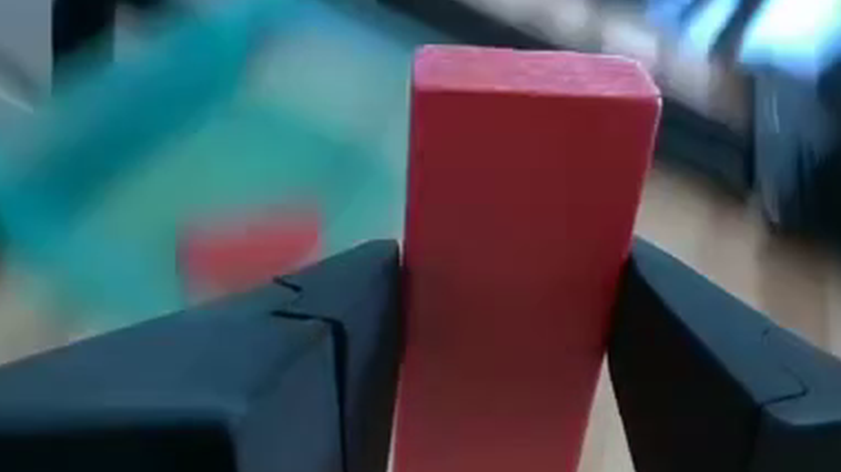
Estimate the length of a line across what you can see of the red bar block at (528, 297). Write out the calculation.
Real size: about 2.7 cm
Edges: (406, 292), (612, 302)
Size in pixels = sqrt((612 - 406)^2 + (302 - 292)^2) = 206 px
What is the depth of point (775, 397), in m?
0.06
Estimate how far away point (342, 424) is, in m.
0.07
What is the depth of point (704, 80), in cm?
51.2
